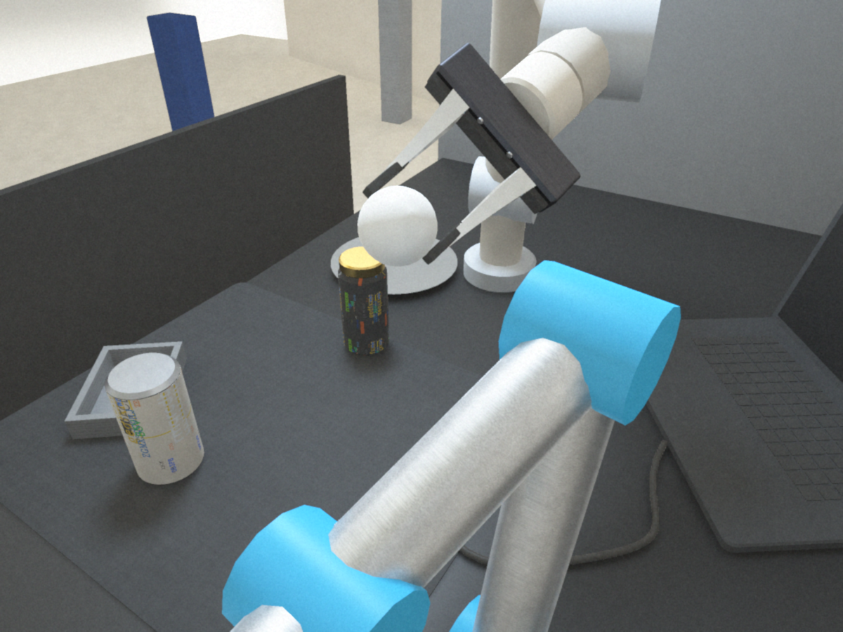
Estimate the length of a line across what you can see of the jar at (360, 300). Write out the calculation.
Physical size ≈ 5.7 cm
Endpoints: (340, 302), (387, 299)
Apparent size = sqrt((387 - 340)^2 + (302 - 299)^2) = 47 px
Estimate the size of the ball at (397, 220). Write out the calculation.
Physical size ≈ 5.5 cm
Endpoints: (397, 186), (397, 266)
Apparent size = 266 - 186 = 80 px
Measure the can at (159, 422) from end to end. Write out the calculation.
Physical size ≈ 13.2 cm
Endpoints: (134, 356), (181, 480)
Apparent size = sqrt((181 - 134)^2 + (480 - 356)^2) = 133 px
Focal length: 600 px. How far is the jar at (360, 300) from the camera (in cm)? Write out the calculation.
Distance from the camera = focal length * physical size / apparent size = 600 * 5.7 / 47 = 72.8 cm
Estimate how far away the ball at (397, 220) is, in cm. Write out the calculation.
Distance from the camera = focal length * physical size / apparent size = 600 * 5.5 / 80 = 41.2 cm
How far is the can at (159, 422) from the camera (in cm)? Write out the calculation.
Distance from the camera = focal length * physical size / apparent size = 600 * 13.2 / 133 = 59.5 cm
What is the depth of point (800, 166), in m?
1.039
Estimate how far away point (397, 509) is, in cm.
22.8
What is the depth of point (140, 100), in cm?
408.4
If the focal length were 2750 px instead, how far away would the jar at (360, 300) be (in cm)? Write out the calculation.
Distance from the camera = focal length * physical size / apparent size = 2750 * 5.7 / 47 = 333.5 cm
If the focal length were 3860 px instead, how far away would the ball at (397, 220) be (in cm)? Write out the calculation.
Distance from the camera = focal length * physical size / apparent size = 3860 * 5.5 / 80 = 265.4 cm
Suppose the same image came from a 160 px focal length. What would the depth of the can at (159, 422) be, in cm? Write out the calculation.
Distance from the camera = focal length * physical size / apparent size = 160 * 13.2 / 133 = 15.9 cm
